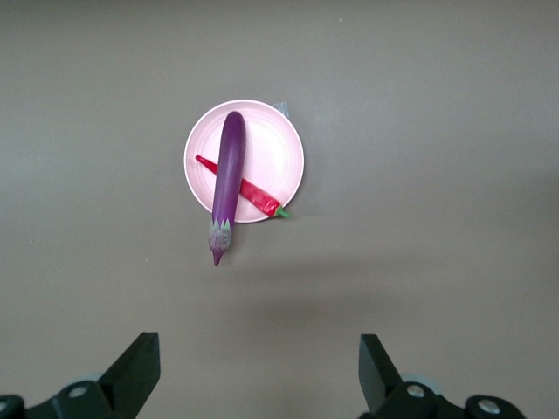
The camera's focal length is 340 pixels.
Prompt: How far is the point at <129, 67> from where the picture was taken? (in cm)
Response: 57.6 cm.

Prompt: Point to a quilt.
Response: There isn't a quilt in this view.

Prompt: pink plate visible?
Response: Yes.

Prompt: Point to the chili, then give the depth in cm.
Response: <248, 190>, 55.6 cm

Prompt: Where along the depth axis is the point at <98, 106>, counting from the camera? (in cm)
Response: 58.7 cm.

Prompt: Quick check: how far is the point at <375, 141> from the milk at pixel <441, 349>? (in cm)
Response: The camera can't see the milk from here.

